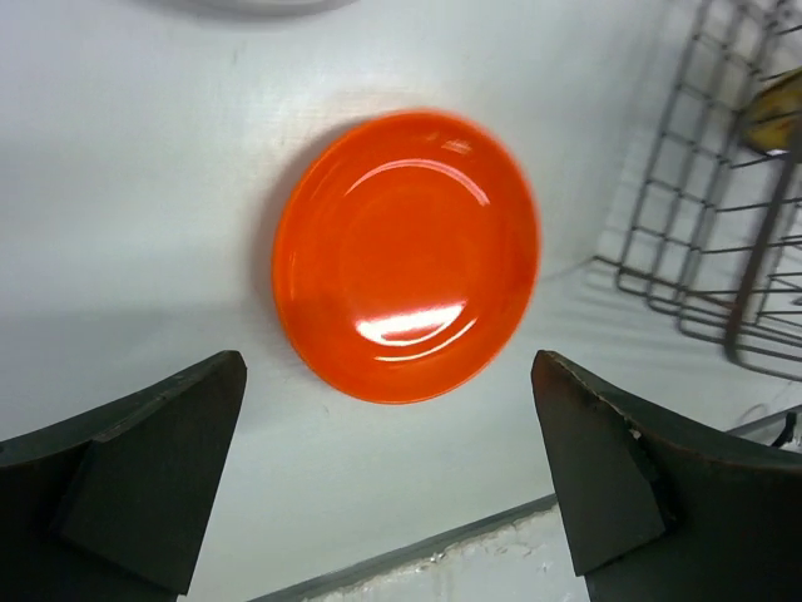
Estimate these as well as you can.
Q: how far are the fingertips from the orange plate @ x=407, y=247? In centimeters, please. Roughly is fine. 12 centimeters
